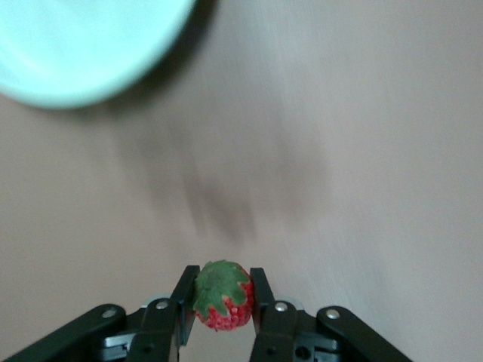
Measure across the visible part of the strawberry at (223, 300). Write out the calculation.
Physical size ≈ 3.3 cm
Edges: (223, 260), (223, 329)
Apparent size = 329 − 260 = 69 px
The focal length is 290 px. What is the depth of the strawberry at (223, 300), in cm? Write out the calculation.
Distance from the camera = focal length × physical size ÷ apparent size = 290 × 3.3 ÷ 69 = 13.9 cm
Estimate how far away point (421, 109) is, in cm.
17.7
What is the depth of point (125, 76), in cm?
18.3
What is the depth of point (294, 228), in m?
0.196
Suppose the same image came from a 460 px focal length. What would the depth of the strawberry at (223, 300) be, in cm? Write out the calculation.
Distance from the camera = focal length × physical size ÷ apparent size = 460 × 3.3 ÷ 69 = 22.0 cm
